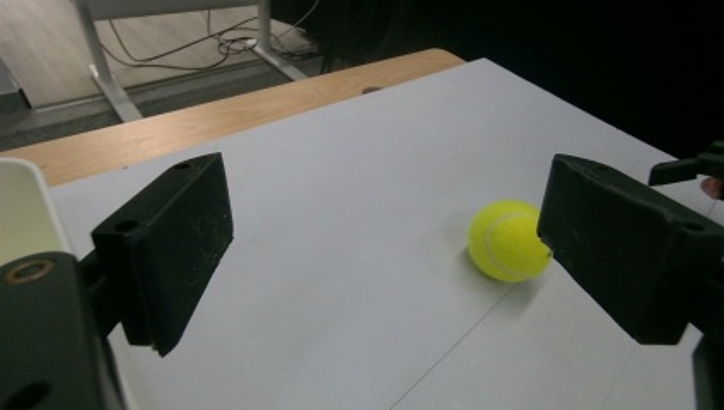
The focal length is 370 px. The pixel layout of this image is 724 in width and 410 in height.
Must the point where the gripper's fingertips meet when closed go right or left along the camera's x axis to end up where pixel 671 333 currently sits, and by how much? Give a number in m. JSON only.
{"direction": "right", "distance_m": 0.053}

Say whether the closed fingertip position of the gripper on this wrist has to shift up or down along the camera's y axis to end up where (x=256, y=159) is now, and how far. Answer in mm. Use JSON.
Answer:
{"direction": "up", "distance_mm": 41}

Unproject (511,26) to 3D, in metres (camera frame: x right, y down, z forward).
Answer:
(0.481, -0.575, 1.185)

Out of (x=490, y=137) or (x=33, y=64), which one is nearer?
(x=490, y=137)

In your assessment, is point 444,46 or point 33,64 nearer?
point 444,46

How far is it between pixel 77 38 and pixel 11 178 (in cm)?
228.1

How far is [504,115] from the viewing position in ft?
1.75

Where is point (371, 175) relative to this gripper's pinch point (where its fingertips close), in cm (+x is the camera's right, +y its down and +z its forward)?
(0.5, -2.7, 27.7)

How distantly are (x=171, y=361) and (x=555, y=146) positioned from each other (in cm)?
49.6

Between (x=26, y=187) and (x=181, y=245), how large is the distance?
0.20 m

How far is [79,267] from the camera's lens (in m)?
0.06

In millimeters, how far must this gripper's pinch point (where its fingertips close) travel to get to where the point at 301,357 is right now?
174

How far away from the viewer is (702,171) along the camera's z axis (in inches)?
13.93

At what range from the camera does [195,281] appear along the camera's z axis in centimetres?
8.1

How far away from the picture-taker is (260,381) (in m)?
0.23

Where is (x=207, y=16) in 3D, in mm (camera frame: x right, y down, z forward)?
(-986, -1206, 2349)

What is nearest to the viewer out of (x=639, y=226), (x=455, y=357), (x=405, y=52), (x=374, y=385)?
(x=639, y=226)

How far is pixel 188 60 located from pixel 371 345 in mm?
2090

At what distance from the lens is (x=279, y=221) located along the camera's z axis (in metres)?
0.32

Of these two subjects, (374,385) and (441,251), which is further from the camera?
(441,251)

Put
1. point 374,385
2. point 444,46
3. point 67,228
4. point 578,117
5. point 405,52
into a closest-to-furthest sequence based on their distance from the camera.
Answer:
point 374,385 → point 67,228 → point 578,117 → point 444,46 → point 405,52

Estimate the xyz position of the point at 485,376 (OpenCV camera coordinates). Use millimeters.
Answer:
(85, 117, 253)

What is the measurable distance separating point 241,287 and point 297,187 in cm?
11.8

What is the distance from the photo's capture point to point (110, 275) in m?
0.07

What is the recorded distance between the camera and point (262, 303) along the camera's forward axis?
0.26 m

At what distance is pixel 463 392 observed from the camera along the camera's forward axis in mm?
242

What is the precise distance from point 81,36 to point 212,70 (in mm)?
720
